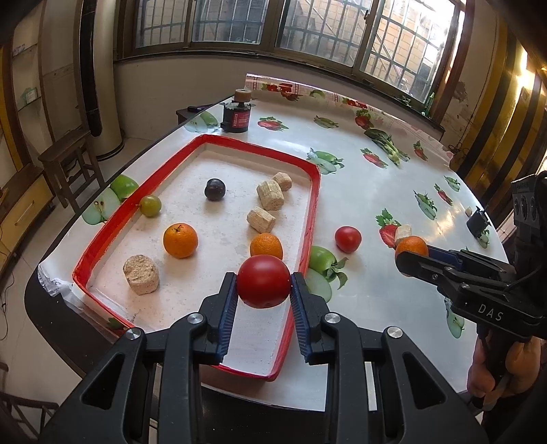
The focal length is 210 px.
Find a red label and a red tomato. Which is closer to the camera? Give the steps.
Red label: at (240, 121), depth ≈ 39.8 cm
Red tomato: at (263, 281), depth ≈ 10.6 cm
Compare the depths: 10.6 < 39.8
Closer: red tomato
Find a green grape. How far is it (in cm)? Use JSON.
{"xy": [150, 204], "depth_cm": 22.1}
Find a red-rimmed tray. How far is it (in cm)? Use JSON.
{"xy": [261, 333], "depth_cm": 16.9}
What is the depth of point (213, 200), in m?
0.267
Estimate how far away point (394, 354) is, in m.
0.051
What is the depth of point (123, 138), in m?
1.704
